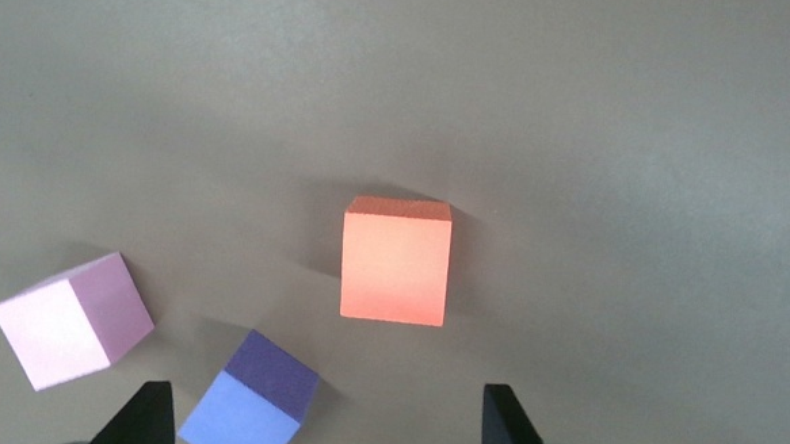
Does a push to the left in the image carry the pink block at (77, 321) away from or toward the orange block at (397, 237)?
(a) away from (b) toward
(a) away from
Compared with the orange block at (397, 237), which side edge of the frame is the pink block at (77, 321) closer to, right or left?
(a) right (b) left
(b) left
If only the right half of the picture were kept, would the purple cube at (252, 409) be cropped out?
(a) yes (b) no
(a) yes
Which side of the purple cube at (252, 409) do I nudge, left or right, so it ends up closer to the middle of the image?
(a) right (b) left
(b) left
